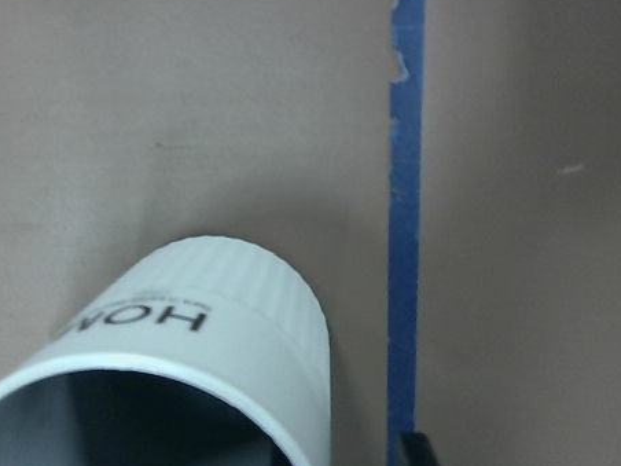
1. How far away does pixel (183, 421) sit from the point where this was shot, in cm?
22.8 centimetres
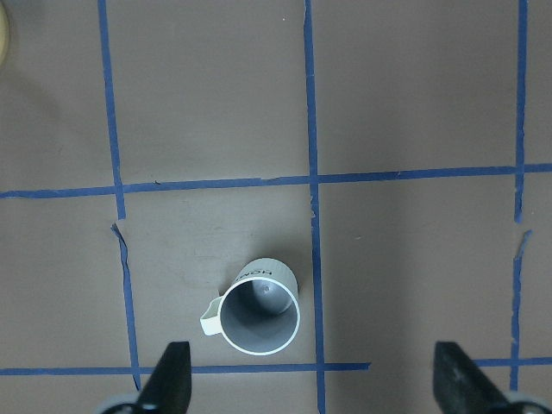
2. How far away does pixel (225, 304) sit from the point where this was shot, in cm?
43.2 centimetres
